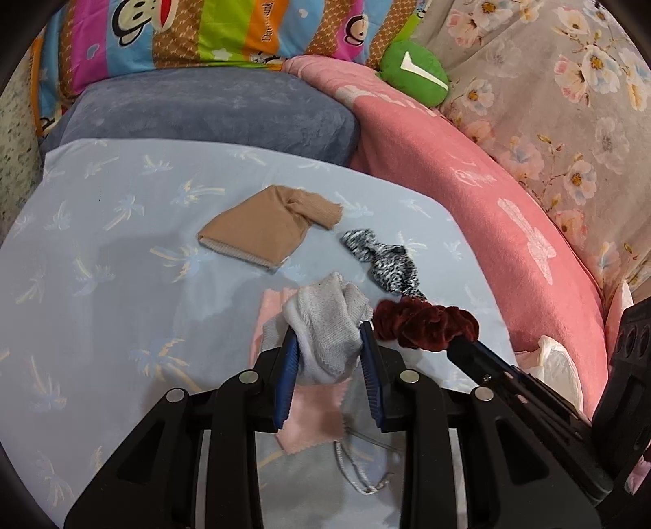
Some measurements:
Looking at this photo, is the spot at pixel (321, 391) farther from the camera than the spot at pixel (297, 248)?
no
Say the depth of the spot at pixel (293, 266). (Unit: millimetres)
214 millimeters
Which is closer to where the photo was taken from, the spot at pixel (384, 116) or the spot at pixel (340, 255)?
the spot at pixel (340, 255)
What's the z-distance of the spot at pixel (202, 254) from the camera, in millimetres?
186 millimeters
